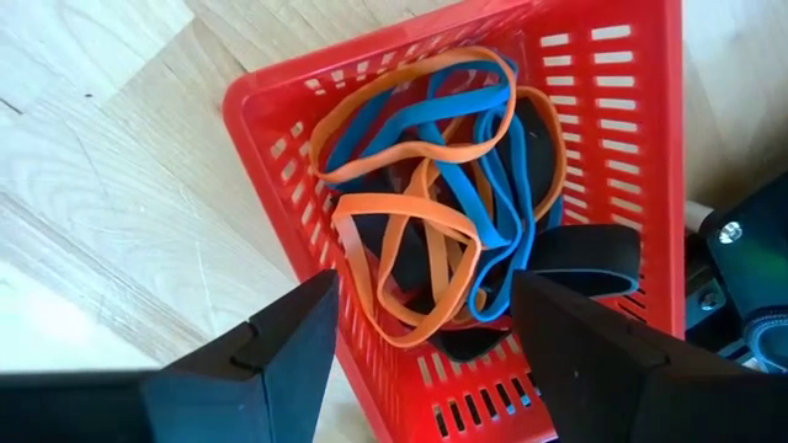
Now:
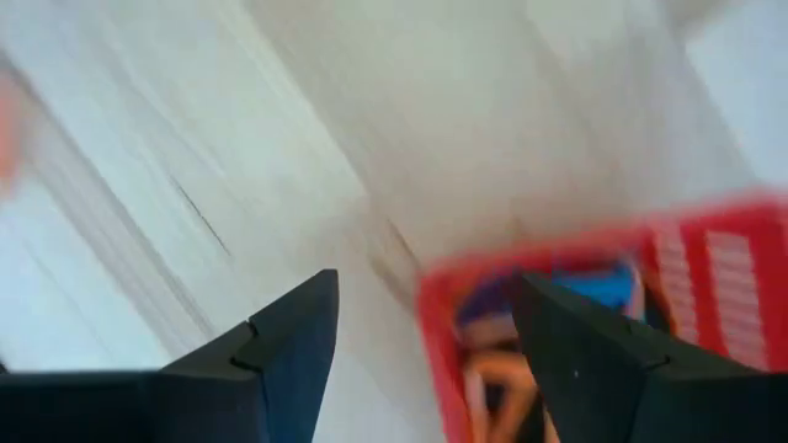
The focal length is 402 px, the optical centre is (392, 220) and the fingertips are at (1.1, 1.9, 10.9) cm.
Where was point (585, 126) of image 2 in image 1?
out of view
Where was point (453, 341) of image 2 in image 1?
[311, 175]
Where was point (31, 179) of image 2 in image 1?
out of view
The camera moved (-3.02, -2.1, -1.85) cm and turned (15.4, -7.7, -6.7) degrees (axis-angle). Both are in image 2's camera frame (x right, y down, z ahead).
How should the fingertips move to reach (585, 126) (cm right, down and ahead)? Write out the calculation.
In image 1: out of view, so can't triangulate
Depth ≈ 16.8 cm
Right of the camera = (x - centre x) * depth / focal length = (585 - 392) * 16.8 / 402 = 8.1 cm
Down from the camera = (y - centre y) * depth / focal length = (126 - 220) * 16.8 / 402 = -3.9 cm
Offset = (right, down, depth) - fingertips = (8.1, -3.9, 16.8) - (1.1, 1.9, 10.9) = (7.0, -5.8, 5.9) cm
Between the fingers? no
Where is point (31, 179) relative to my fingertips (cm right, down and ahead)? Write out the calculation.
In image 1: out of view, so can't triangulate
Depth ≈ 17.3 cm
Right of the camera ≈ -15.7 cm
Down from the camera ≈ -1.8 cm
Offset = (right, down, depth) - fingertips = (-15.7, -1.8, 17.3) - (1.1, 1.9, 10.9) = (-16.8, -3.7, 6.4) cm
Between the fingers? no
